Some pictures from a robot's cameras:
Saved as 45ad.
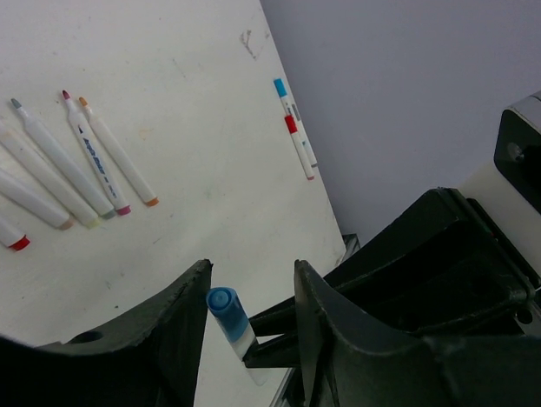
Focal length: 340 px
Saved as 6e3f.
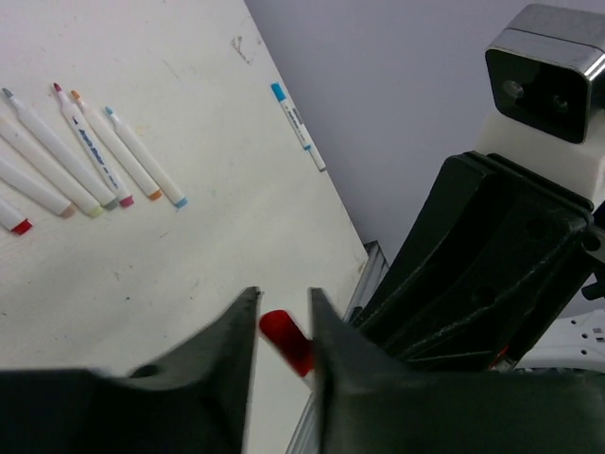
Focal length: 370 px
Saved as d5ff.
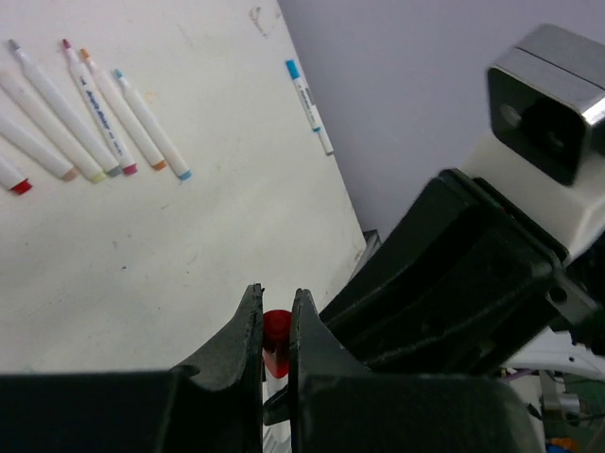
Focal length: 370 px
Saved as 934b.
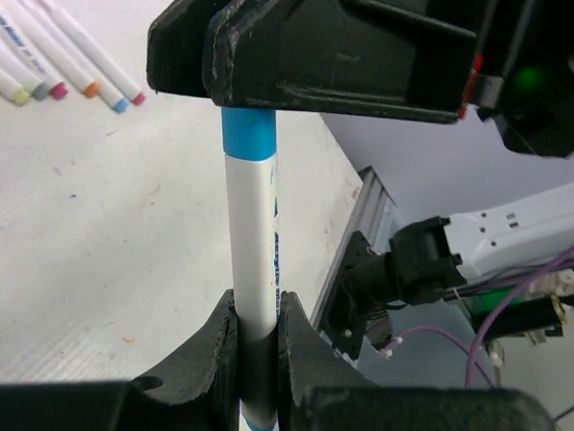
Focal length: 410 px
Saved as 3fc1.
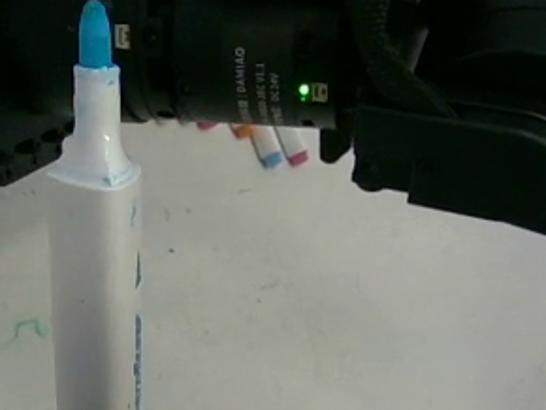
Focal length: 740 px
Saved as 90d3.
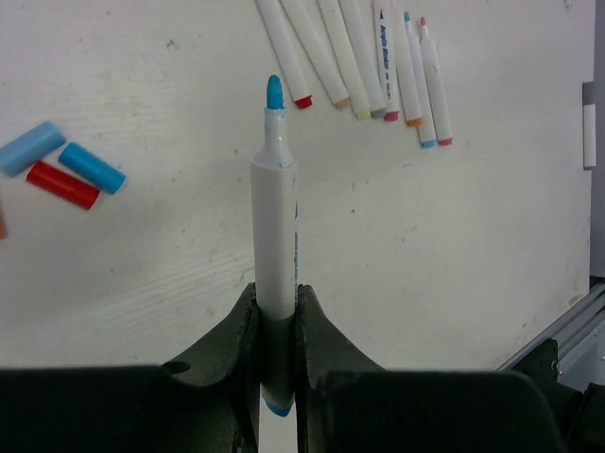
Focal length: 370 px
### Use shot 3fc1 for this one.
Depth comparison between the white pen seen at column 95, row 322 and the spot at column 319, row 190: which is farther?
The spot at column 319, row 190

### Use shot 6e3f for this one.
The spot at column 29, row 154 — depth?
26.6 centimetres

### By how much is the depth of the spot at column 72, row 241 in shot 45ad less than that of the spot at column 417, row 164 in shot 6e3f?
41.2 centimetres

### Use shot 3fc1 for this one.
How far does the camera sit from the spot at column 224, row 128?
45.1 centimetres

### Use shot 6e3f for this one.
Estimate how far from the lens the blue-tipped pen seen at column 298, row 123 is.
63.6 centimetres

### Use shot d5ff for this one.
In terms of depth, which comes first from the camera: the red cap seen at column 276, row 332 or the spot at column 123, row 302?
The red cap seen at column 276, row 332

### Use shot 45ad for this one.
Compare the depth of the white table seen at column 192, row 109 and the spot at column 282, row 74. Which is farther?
The spot at column 282, row 74

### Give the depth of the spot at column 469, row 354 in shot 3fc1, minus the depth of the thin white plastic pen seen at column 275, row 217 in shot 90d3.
47.8 centimetres

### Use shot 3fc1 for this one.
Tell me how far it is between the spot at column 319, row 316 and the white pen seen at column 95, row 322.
38.1 centimetres

